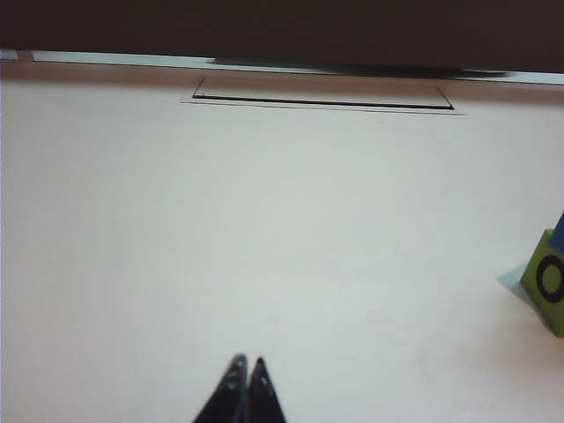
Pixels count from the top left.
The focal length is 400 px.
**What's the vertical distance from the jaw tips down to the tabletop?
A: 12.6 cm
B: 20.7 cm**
A: 12.6 cm

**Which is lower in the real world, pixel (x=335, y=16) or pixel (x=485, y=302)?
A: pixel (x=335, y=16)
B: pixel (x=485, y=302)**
B: pixel (x=485, y=302)

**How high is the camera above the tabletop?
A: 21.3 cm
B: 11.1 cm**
A: 21.3 cm

